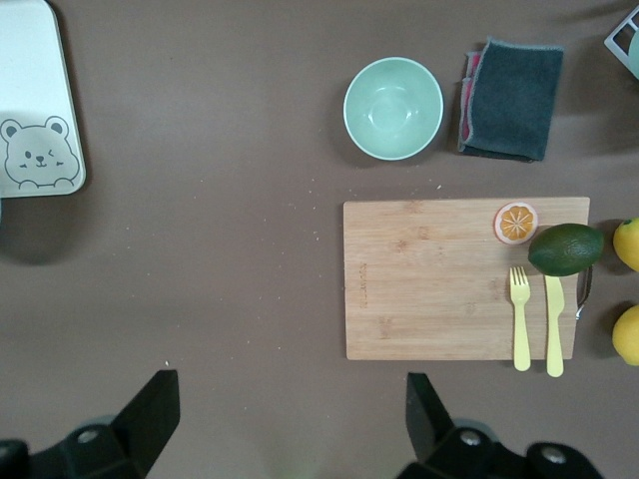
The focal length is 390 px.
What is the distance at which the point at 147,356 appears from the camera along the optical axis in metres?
0.625

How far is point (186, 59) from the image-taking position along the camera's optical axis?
0.527 m

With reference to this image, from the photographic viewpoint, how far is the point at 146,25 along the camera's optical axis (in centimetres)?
52.2

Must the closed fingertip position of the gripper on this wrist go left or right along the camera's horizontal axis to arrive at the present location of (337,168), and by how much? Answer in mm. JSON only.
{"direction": "right", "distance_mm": 33}

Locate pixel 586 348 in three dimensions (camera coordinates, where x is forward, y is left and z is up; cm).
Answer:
(56.7, -39.2, -16.0)

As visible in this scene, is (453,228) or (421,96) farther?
(453,228)

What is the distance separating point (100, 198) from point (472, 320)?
579 mm

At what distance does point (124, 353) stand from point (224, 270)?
0.746 feet

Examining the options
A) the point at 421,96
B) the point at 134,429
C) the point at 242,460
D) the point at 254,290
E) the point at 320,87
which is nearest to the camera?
the point at 134,429

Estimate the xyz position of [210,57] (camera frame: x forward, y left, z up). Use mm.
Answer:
(524, 153, 251)

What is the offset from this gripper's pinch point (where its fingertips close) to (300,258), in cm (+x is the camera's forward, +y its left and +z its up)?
(40.8, 2.2, 3.3)

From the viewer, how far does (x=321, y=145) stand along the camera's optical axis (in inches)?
21.13

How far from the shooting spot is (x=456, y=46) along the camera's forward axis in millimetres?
498

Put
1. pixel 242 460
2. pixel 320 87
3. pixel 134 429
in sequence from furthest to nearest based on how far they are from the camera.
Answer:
pixel 242 460 → pixel 320 87 → pixel 134 429

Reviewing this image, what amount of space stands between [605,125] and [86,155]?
0.723 meters

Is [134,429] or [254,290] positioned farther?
[254,290]

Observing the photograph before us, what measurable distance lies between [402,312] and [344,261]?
113 mm

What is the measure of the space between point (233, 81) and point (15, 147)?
342 mm

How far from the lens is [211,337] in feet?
2.001

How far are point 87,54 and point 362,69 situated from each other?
1.271 ft

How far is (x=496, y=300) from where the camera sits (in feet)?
1.794

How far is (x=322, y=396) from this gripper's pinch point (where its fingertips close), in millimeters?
491

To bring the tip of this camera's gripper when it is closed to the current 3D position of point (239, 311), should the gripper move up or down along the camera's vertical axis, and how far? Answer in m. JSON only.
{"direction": "down", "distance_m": 0.050}

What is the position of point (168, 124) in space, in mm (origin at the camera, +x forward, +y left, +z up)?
(546, 219, 166)

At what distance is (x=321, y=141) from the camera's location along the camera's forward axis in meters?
0.535

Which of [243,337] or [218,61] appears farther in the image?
[243,337]

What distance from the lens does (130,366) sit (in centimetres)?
63.1
